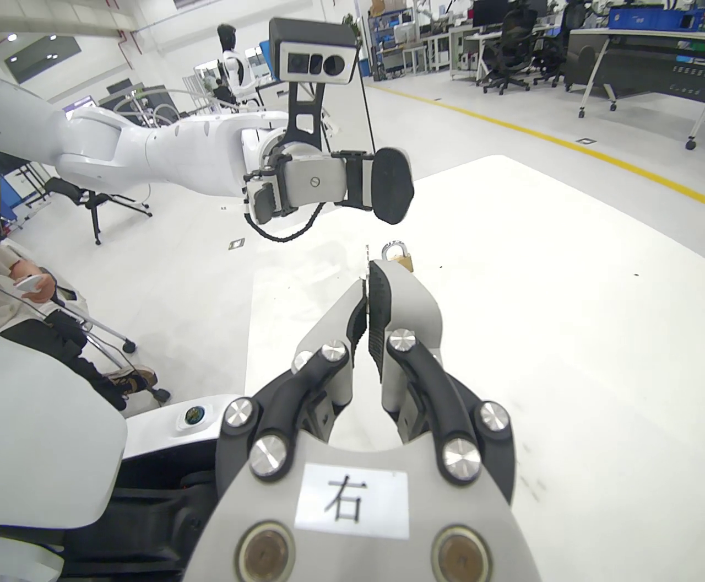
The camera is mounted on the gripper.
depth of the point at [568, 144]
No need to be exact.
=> About 218 cm.
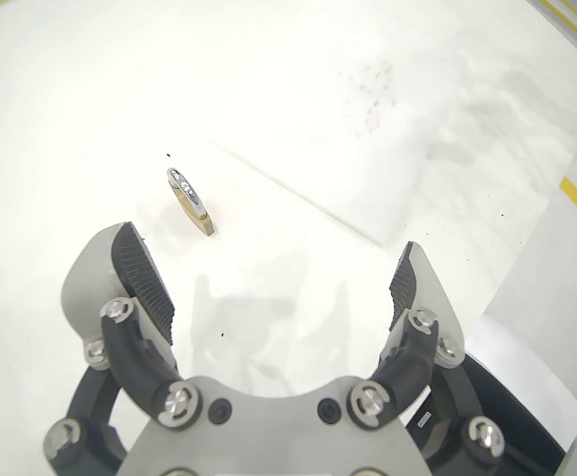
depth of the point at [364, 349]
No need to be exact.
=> About 22 cm.
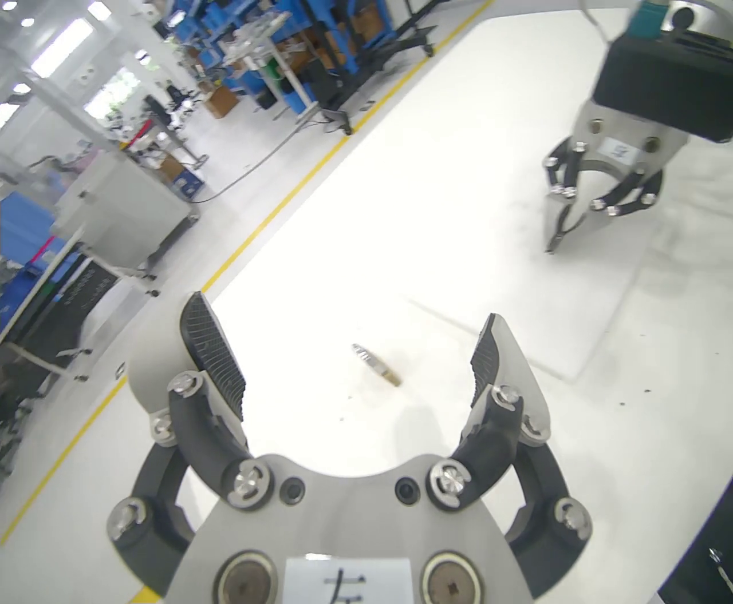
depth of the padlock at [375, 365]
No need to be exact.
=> About 28 cm.
